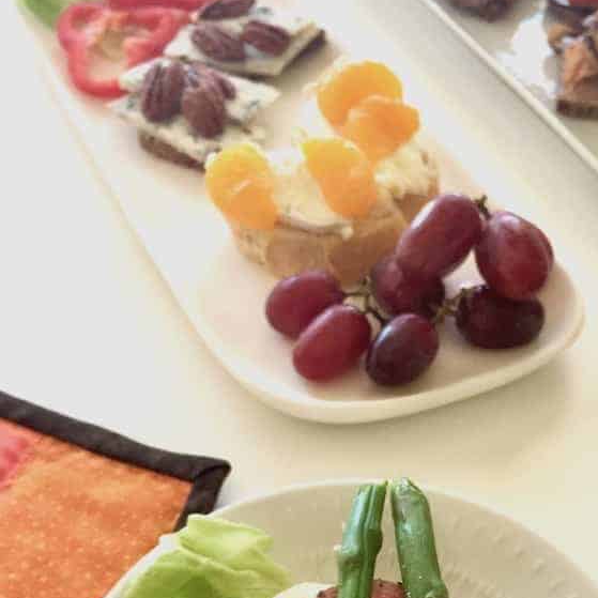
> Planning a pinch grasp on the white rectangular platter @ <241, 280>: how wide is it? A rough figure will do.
Around 0.13 metres, I'd say.
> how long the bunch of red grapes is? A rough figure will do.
Maybe 0.09 metres.
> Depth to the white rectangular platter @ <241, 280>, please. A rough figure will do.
Looks like 0.57 metres.
